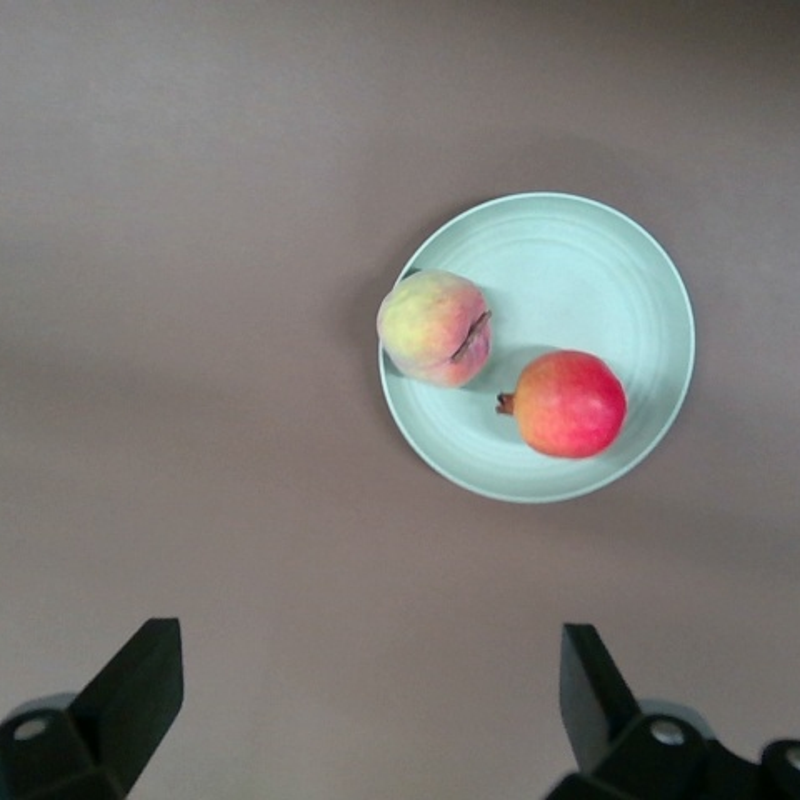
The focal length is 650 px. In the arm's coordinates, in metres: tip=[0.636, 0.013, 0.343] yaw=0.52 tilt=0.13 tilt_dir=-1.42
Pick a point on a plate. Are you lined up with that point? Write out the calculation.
Plate: at (572, 275)
Where the gripper would land: (420, 377)
Gap right in the picture: about 0.111 m
Gap up in the picture: about 0.076 m
Picture right, in the arm's axes = (cos(yaw), sin(yaw)) = (cos(0.52), sin(0.52)) = (0.868, 0.497)
Picture up, in the arm's axes = (-sin(yaw), cos(yaw)) = (-0.497, 0.868)
Move = gap right * picture right + gap up * picture up = 0.111 * (0.868, 0.497) + 0.076 * (-0.497, 0.868) = (0.059, 0.121) m
New position = tip + move = (0.636, 0.013) + (0.059, 0.121) = (0.695, 0.134) m
Distance to move = sqrt(0.059^2 + 0.121^2) = 0.135 m
Lined up (within 0.02 m)? 0.135 >= 0.02, so no
